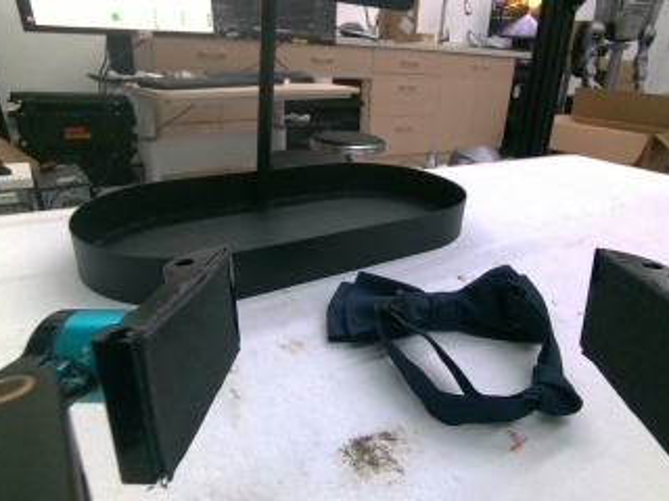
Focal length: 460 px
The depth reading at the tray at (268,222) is 0.38 metres.
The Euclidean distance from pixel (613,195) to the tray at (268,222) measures 0.39 metres.
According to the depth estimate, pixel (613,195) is 0.50 metres from the camera.
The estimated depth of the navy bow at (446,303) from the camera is 0.23 metres.
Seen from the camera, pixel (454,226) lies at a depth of 0.35 metres.
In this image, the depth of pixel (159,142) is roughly 1.83 metres.
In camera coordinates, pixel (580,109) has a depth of 2.12 metres.
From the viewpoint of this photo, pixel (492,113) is 3.65 metres away.
